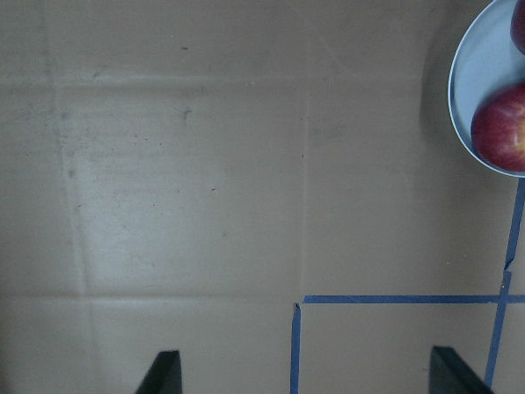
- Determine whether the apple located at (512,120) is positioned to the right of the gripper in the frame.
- Yes.
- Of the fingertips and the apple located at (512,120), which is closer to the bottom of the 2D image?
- The fingertips are nearer the bottom of the 2D image than the apple located at (512,120).
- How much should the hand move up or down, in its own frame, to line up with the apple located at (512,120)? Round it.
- Moving 12 centimeters up aligns it.
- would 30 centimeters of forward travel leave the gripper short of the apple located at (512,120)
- No.
